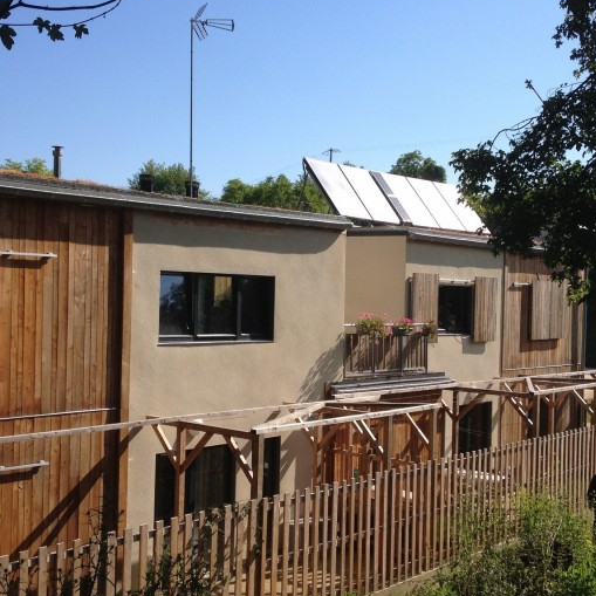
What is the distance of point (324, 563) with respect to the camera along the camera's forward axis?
9.50 meters

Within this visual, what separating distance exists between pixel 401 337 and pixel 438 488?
20.0 feet

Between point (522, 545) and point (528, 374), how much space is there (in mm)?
12768

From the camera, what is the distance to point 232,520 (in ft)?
27.5

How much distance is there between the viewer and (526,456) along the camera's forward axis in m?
12.9

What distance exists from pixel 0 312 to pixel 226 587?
186 inches

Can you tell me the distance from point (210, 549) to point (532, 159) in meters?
10.5

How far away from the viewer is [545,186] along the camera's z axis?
15781 millimetres

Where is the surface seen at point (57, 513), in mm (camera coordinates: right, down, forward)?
(-3024, 2714, 11167)

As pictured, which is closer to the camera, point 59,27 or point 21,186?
point 59,27

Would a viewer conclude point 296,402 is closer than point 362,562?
No

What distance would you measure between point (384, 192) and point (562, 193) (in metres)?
6.52

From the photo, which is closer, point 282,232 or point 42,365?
point 42,365

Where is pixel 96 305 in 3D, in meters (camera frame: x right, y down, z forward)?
(-2.63, 0.09, 11.62)

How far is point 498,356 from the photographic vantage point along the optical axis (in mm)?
20634

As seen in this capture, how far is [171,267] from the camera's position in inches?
498

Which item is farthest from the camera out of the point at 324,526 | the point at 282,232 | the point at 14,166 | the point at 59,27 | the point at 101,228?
the point at 14,166

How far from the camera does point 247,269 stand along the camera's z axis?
548 inches

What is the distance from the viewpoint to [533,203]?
15838mm

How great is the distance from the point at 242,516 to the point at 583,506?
7910mm

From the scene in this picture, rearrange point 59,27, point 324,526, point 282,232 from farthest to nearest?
point 282,232, point 324,526, point 59,27

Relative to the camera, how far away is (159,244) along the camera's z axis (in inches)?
491

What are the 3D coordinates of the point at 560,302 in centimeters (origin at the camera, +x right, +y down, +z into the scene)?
(660, 12, 2246)
